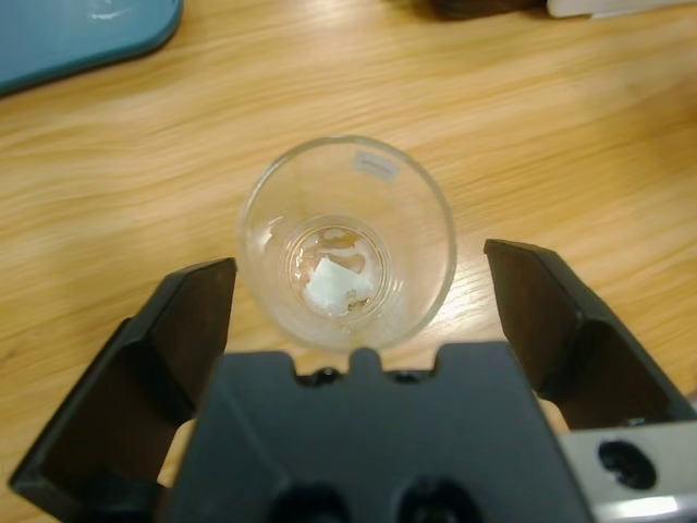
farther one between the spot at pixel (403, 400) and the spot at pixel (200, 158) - The spot at pixel (200, 158).
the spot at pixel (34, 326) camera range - 16.1 cm.
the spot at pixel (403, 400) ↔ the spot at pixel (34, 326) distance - 20.3 cm.
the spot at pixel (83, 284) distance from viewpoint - 16.6 cm.
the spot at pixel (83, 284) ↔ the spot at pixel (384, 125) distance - 18.8 cm.
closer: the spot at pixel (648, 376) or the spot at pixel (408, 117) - The spot at pixel (648, 376).
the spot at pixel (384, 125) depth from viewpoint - 19.6 cm.
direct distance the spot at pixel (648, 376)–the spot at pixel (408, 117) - 18.4 cm.
